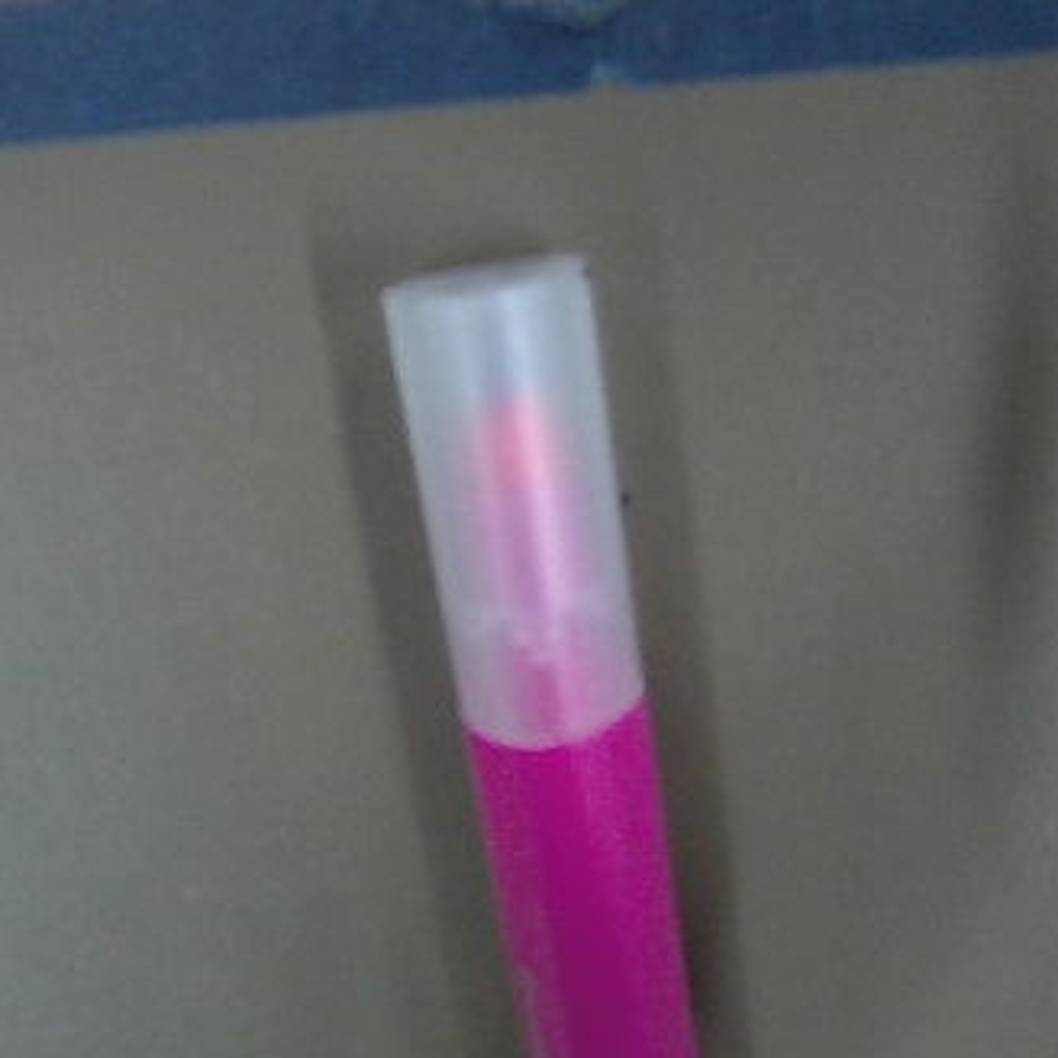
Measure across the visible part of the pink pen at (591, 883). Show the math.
Real size ≈ 1.5 cm
Edges: (497, 899), (668, 871)
Size in the image = √((668 − 497)² + (899 − 871)²) = 173 px
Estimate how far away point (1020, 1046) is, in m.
0.147
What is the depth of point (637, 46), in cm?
11.1
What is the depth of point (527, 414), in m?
0.115
